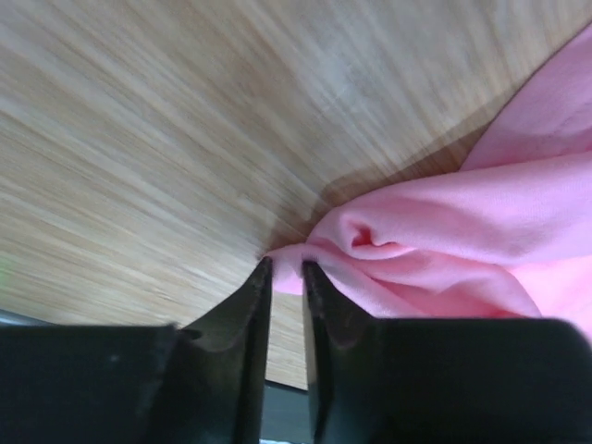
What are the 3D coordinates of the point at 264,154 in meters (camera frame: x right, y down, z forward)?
(-0.010, -0.022, 0.115)

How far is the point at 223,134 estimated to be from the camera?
10.8 centimetres

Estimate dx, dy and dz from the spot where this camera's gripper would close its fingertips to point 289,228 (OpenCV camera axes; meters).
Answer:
(0.000, -0.016, -0.006)

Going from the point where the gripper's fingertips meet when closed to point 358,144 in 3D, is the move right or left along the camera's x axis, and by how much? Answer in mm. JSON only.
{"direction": "right", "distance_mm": 23}

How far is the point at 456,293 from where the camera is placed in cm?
15.5

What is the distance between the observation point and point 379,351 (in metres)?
0.037

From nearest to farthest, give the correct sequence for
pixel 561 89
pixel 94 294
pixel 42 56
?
1. pixel 42 56
2. pixel 561 89
3. pixel 94 294

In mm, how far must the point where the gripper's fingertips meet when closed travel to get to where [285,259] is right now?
4

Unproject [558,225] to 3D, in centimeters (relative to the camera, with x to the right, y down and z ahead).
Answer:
(8.8, 0.0, 12.1)

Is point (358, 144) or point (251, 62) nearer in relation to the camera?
point (251, 62)

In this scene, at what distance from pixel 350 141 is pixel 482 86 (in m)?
0.042

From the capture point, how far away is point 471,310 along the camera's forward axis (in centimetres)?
15.9

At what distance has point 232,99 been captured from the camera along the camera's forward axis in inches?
3.94

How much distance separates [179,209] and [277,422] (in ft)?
0.927

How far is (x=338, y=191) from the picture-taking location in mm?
132

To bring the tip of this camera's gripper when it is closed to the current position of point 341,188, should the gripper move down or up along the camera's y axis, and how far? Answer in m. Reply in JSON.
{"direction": "up", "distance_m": 0.031}

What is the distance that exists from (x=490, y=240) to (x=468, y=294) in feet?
0.118

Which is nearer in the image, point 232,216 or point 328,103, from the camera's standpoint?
point 328,103

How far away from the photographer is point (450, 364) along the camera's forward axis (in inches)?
1.27

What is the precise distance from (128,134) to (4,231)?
2.48 inches

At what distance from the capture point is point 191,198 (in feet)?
0.409

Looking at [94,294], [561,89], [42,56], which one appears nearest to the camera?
[42,56]

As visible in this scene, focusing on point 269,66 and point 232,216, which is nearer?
point 269,66

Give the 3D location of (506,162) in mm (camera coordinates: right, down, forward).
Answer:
(73, -21, 125)

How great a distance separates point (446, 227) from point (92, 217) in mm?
123

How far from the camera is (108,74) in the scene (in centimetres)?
9.0

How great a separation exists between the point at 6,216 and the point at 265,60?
0.100 m
